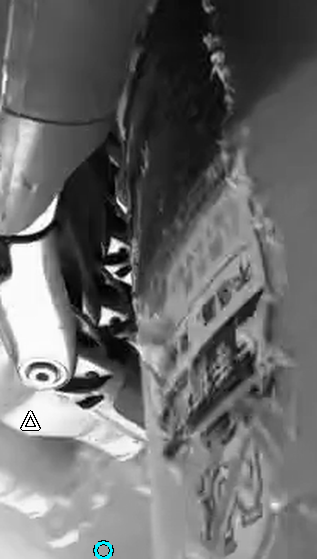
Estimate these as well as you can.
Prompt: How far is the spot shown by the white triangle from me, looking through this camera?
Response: Roughly 309 millimeters

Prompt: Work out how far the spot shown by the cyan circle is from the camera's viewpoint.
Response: Roughly 506 millimeters

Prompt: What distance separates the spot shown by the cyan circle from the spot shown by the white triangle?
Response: Roughly 243 millimeters

